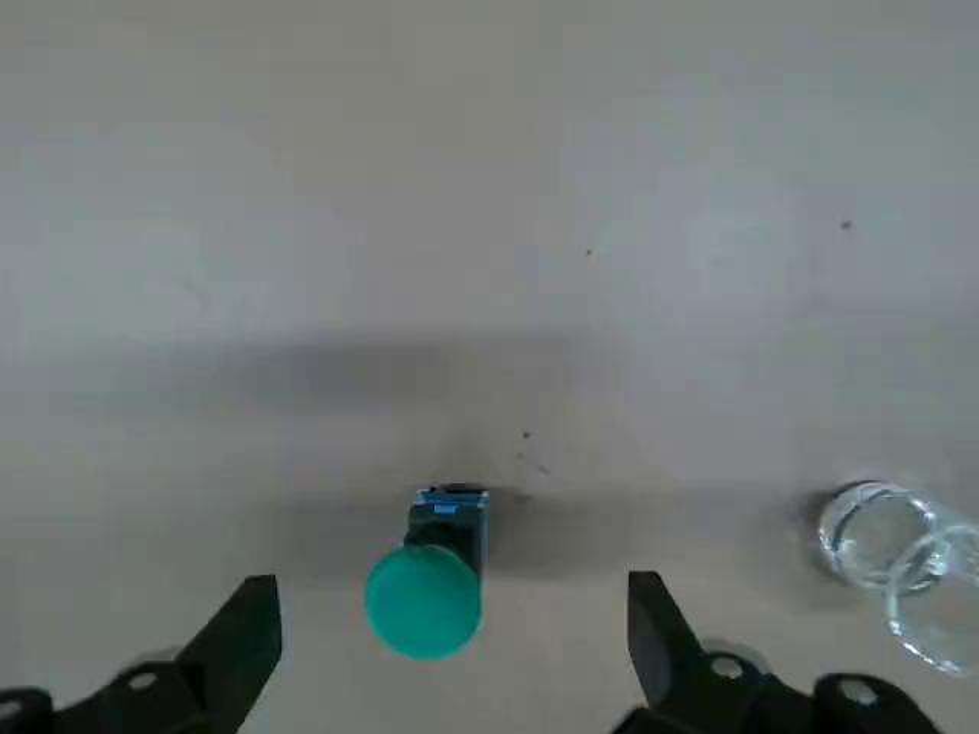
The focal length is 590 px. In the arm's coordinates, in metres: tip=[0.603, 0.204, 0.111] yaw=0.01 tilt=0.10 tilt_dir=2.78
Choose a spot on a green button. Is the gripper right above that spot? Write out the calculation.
Green button: pixel (426, 601)
Going straight down, the gripper lands at: (495, 475)
Offset right in the image: about -0.015 m
Offset up in the image: about -0.021 m
Image right, in the arm's axes = (cos(yaw), sin(yaw)) = (cos(0.01), sin(0.01)) = (1.000, 0.010)
Image up, in the arm's axes = (-sin(yaw), cos(yaw)) = (-0.010, 1.000)
Move = offset right * image right + offset up * image up = -0.015 * (1.000, 0.010) + (-0.021) * (-0.010, 1.000) = (-0.015, -0.021) m
Target = tip + move = (0.603, 0.204) + (-0.015, -0.021) = (0.588, 0.183) m
Distance to move = sqrt((-0.015)^2 + (-0.021)^2) = 0.026 m
Lined up (within 0.02 m)? 0.026 >= 0.02, so no
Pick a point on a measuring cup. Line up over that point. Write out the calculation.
Measuring cup: pixel (904, 554)
Going straight down, the gripper lands at: (495, 475)
Offset right in the image: about 0.173 m
Offset up in the image: about -0.032 m
Image right, in the arm's axes = (cos(yaw), sin(yaw)) = (cos(0.01), sin(0.01)) = (1.000, 0.010)
Image up, in the arm's axes = (-sin(yaw), cos(yaw)) = (-0.010, 1.000)
Move = offset right * image right + offset up * image up = 0.173 * (1.000, 0.010) + (-0.032) * (-0.010, 1.000) = (0.173, -0.030) m
Target = tip + move = (0.603, 0.204) + (0.173, -0.030) = (0.776, 0.174) m
Distance to move = sqrt(0.173^2 + (-0.030)^2) = 0.176 m
Lined up before moving (within 0.02 m)? 0.176 >= 0.02, so no
